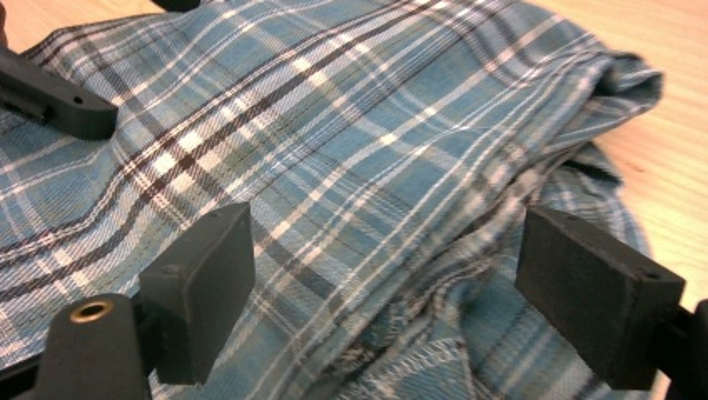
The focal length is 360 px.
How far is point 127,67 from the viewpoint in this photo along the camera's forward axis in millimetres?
156

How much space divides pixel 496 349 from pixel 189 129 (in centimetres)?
13.1

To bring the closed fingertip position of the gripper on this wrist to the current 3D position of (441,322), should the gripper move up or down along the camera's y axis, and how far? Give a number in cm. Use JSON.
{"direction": "down", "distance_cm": 3.0}

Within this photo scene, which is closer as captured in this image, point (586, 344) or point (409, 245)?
point (586, 344)

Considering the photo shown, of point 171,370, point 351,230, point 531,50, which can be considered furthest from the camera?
point 531,50

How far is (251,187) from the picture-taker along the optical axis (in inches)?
5.02

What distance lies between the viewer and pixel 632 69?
141 mm

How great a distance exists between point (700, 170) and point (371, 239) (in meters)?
0.152

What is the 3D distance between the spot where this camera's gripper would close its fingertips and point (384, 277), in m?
0.017

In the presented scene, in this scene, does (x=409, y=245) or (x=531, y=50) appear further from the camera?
(x=531, y=50)

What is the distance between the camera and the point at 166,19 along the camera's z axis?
0.562ft

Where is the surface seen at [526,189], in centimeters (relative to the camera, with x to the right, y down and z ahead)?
(6.2, -0.4, 13.0)

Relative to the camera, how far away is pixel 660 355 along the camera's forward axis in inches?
2.38

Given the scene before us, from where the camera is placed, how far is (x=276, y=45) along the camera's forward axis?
150 millimetres

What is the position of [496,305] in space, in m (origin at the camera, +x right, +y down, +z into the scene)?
(0.047, 0.035, 0.118)

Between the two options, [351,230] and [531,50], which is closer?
[351,230]

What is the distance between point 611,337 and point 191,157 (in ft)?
0.427

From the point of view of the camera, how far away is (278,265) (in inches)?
4.55

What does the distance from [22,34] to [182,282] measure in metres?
0.332

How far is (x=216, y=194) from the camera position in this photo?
12.7cm

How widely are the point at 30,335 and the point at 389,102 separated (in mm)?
141

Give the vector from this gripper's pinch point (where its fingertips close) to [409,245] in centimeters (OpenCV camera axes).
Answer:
(0.9, 0.8, 0.0)

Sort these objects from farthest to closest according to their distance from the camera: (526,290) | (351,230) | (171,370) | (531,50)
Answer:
(531,50), (351,230), (526,290), (171,370)

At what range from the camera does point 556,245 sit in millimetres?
77

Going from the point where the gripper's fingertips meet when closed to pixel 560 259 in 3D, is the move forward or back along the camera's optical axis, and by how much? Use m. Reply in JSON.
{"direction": "back", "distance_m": 0.036}

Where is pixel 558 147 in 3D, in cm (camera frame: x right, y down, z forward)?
(7.5, -1.9, 13.2)

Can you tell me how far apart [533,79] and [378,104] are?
0.065 m
